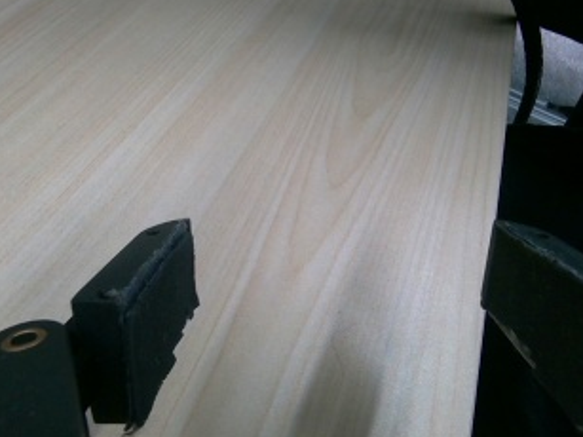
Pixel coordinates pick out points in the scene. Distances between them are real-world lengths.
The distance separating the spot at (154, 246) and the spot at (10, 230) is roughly 7.9 cm.
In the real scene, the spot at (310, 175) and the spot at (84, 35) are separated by 11.9 cm, point to point.
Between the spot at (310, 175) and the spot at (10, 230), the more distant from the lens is the spot at (310, 175).
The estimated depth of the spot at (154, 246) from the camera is 8.3 cm.
